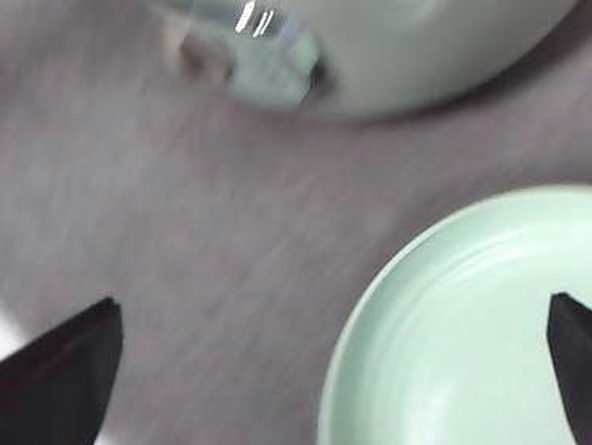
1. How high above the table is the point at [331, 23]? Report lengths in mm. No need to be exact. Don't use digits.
one hundred ten millimetres
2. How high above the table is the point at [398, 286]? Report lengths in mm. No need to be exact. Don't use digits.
twenty-one millimetres
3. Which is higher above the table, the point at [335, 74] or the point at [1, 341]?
the point at [335, 74]
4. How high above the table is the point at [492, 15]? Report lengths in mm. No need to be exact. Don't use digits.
seventy-eight millimetres
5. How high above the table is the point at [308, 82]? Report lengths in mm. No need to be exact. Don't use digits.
eighty millimetres
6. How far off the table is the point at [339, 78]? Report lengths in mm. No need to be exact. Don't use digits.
seventy-three millimetres
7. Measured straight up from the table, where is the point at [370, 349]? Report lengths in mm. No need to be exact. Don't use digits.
sixteen millimetres
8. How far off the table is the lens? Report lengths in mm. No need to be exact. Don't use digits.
three hundred thirty-seven millimetres
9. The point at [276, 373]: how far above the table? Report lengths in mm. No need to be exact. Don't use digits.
zero millimetres
